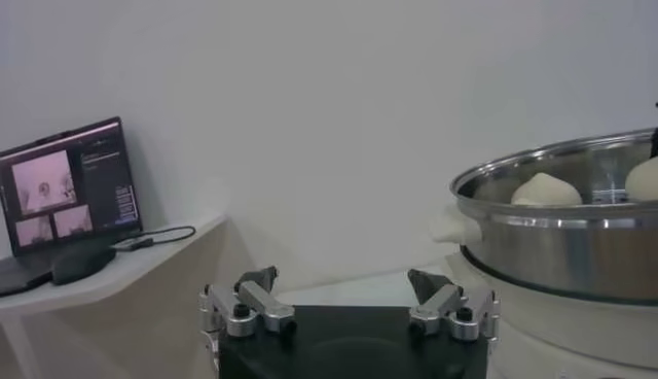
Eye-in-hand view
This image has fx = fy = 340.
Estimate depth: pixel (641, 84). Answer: 565 millimeters
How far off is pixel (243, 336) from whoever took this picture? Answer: 147 millimeters
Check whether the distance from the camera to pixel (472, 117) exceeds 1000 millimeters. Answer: No
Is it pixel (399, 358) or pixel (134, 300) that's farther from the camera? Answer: Pixel (134, 300)
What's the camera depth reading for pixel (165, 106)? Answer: 718 millimeters
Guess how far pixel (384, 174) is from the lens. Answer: 682 millimeters
